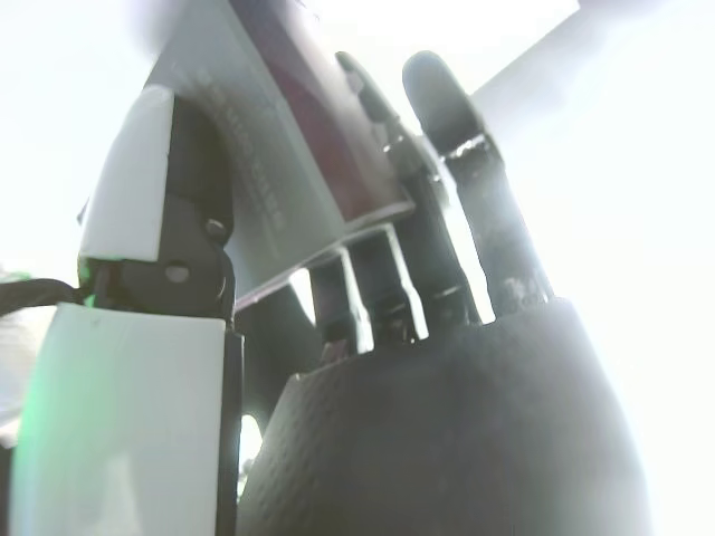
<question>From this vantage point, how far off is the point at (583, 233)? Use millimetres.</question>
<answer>About 432 mm.</answer>
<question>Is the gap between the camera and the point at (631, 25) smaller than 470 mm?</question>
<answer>Yes.</answer>
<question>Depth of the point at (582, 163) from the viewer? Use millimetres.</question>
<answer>About 408 mm.</answer>
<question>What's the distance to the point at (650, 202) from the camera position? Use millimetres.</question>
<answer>About 391 mm.</answer>
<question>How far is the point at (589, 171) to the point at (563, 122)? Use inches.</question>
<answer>About 2.4 in.</answer>
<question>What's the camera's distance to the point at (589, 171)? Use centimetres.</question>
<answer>About 40.8 cm.</answer>
